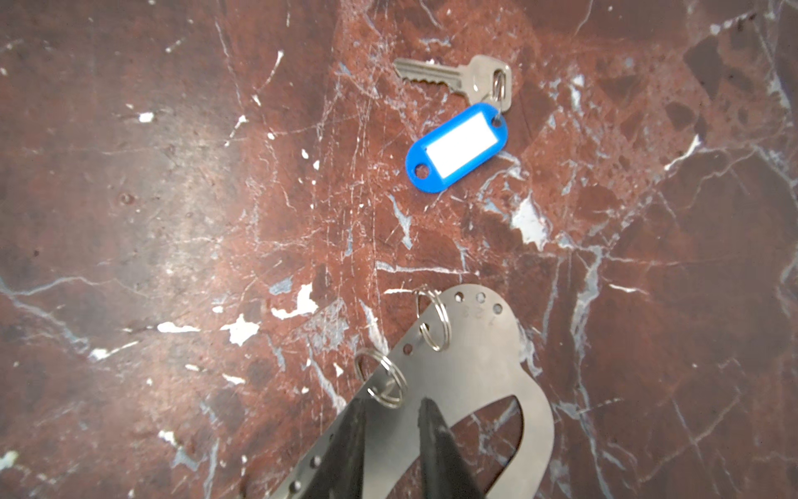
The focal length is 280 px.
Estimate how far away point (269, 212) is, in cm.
10.9
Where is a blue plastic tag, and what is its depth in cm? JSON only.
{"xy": [466, 141], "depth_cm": 12.0}
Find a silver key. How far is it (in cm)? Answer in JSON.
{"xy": [480, 80], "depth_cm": 12.5}
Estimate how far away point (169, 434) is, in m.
0.099
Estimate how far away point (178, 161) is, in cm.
10.6
